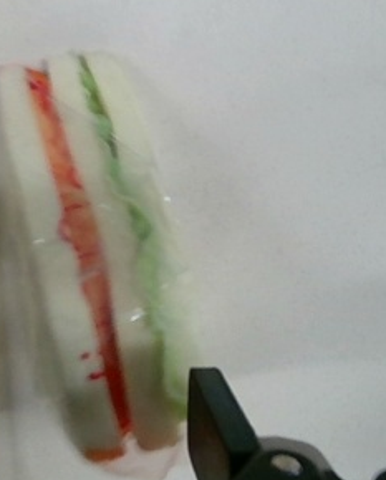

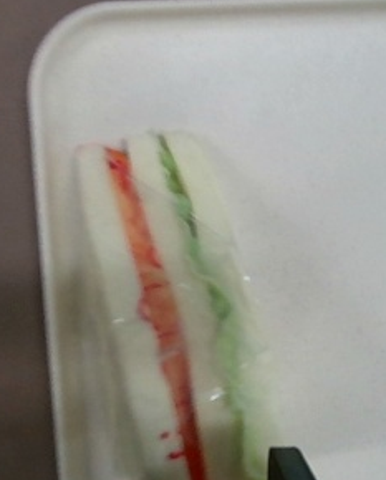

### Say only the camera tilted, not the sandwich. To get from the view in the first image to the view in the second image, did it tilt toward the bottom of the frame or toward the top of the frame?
Toward the top of the frame

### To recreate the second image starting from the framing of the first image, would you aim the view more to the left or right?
Left

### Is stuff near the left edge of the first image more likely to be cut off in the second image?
No

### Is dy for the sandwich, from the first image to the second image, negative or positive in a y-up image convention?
Negative

